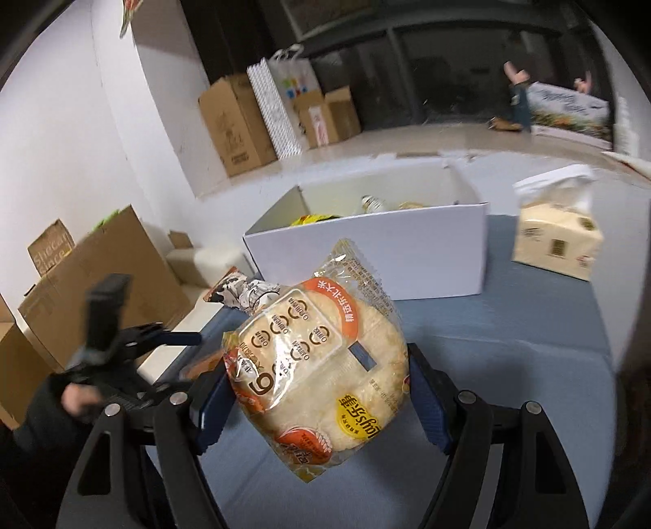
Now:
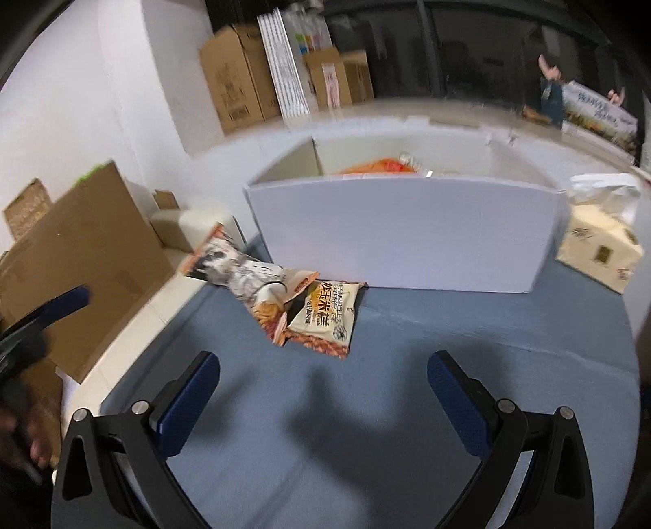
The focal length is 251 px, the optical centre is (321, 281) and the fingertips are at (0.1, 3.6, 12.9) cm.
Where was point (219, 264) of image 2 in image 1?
[233, 284]
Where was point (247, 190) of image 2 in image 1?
[245, 238]
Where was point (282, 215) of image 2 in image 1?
[274, 255]
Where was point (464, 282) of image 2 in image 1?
[419, 292]
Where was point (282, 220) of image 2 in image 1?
[275, 259]
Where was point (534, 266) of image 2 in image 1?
[477, 271]
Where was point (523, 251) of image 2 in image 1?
[460, 260]
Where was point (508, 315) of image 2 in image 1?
[459, 315]
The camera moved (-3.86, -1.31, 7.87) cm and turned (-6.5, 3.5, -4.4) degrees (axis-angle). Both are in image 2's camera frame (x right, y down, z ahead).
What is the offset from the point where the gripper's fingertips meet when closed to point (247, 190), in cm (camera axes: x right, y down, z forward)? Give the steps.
In image 1: (245, 238)
Lens distortion: too large to triangulate
Depth by eye ≈ 20.8 cm
Right of the camera ≈ -6.6 cm
Down from the camera ≈ -8.1 cm
Offset = (right, down, depth) − fingertips = (-6.6, -8.1, 20.8) − (0.1, 3.6, 12.9) = (-6.7, -11.7, 7.9) cm
Would closing now pinch that exact spot? no
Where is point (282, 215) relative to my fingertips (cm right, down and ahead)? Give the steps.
In image 1: (274, 255)
Lens distortion: small
Corrected for the turn = (274, 255) rotated by (6.5, -3.5, 4.4) degrees = (260, 221)
Shift in x = 260 − 282 = -22 px
Pixels from centre = 260 − 321 = -61 px
Depth = (focal length × move right − pixels from centre × move ahead) / shift = (251 × (-3.86) − (-61) × 7.87) / (-22) = (-968.86 − (-480.07)) / (-22) = -488.79 / (-22) = 22.2 cm
Right of the camera ≈ -3.6 cm
Down from the camera ≈ -6.0 cm
Offset = (right, down, depth) − fingertips = (-3.6, -6.0, 22.2) − (0.1, 3.6, 12.9) = (-3.7, -9.6, 9.3) cm
Would closing now pinch that exact spot? no
